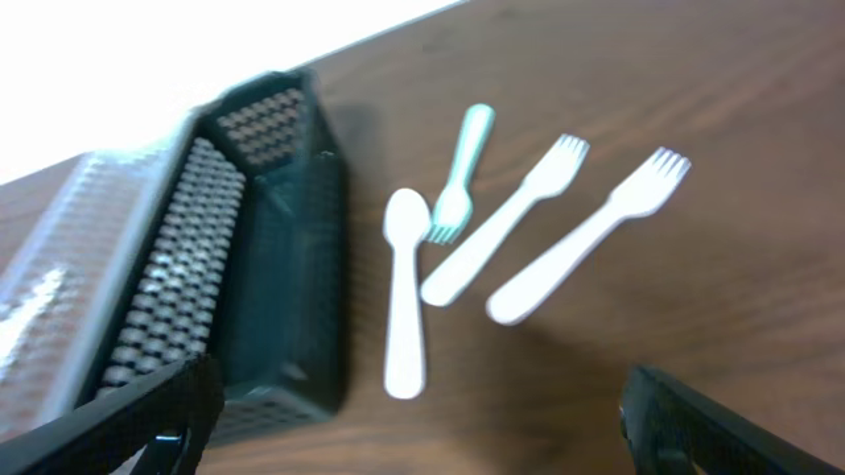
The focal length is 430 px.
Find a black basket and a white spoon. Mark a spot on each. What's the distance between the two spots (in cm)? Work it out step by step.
Black basket: pixel (233, 296), depth: about 35.2 cm
White spoon: pixel (405, 213), depth: about 34.2 cm
Offset across the image: about 15.8 cm
Depth offset = 35.2 - 34.2 = 1.0 cm
Distance = sqrt(offset across the image^2 + depth offset^2) = sqrt(15.8^2 + 1.0^2) = 15.8 cm
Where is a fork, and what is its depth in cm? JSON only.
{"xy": [641, 193], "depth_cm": 28.3}
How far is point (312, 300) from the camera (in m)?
0.248
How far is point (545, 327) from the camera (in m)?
0.249
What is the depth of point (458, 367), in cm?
25.2
